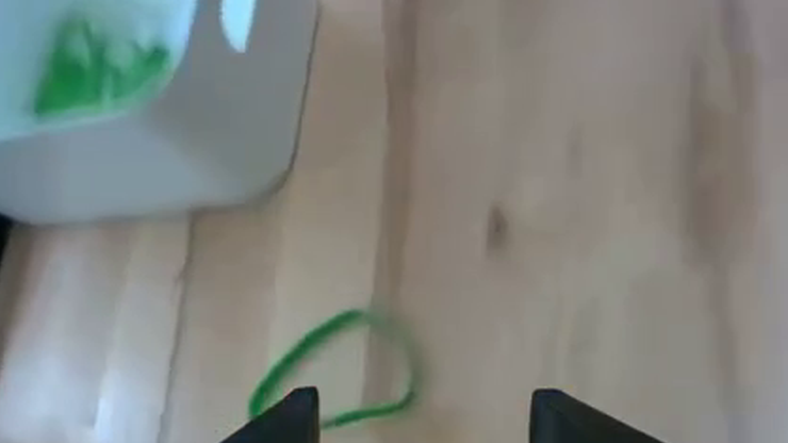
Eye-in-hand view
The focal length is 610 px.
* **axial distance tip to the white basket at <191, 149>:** 14 cm
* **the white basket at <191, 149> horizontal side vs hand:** left
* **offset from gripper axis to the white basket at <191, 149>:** 8 cm left, 3 cm up
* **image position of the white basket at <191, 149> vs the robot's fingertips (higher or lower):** higher
